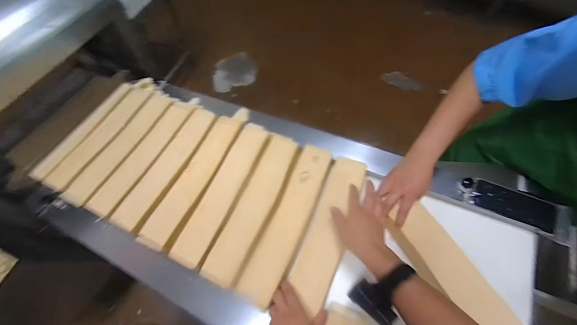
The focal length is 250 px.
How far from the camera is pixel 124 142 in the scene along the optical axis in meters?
0.703

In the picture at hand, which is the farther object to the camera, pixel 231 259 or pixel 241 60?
pixel 241 60

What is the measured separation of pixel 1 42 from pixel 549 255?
2272 mm

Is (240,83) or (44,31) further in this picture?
(240,83)

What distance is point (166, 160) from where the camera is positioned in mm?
688

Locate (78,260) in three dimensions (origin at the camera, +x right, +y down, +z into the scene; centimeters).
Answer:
(-91.1, 42.4, 108.6)

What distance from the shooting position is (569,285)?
1272 mm

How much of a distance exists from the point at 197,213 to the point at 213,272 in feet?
0.457

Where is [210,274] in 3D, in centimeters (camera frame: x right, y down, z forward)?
(-16.3, 23.3, 52.1)

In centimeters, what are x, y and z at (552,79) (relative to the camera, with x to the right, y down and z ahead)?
(42.7, -13.5, 40.5)

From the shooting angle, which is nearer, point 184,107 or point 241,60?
point 184,107

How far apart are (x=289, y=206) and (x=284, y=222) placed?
1.56 inches

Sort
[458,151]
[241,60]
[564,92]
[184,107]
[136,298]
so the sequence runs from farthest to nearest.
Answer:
[241,60]
[136,298]
[184,107]
[458,151]
[564,92]

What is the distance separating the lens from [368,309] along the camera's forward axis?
38.6cm

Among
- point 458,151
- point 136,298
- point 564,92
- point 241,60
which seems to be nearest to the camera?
point 564,92

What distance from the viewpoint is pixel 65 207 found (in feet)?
2.276

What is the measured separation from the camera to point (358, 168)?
22.65 inches

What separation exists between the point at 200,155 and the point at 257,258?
1.025 ft

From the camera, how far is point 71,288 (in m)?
1.072

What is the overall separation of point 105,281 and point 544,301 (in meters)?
2.152

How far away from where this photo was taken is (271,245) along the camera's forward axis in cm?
55.0

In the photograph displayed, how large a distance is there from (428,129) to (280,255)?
40.9 centimetres

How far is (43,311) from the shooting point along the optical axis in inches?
38.46
